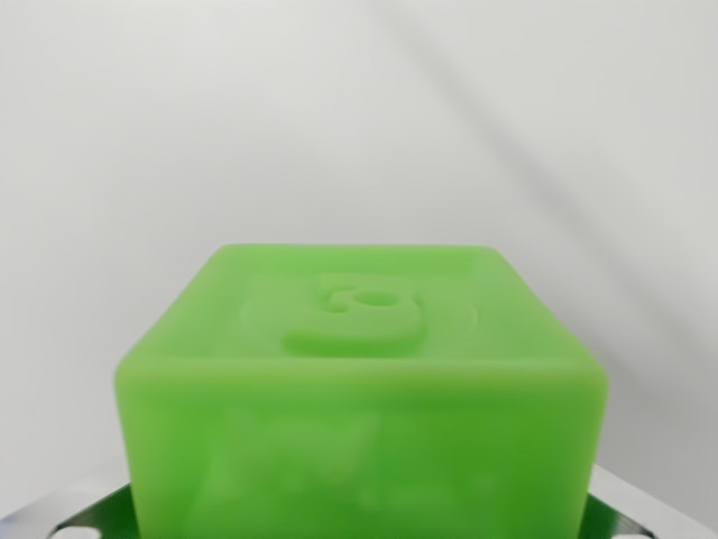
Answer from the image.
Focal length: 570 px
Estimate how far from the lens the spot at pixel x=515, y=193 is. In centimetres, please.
24.9
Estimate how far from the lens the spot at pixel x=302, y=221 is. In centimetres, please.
25.2
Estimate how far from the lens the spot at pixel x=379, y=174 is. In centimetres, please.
24.6
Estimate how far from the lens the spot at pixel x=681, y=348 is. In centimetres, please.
26.9
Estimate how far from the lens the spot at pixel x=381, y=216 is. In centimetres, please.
25.1
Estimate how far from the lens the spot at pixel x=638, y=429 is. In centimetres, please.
28.1
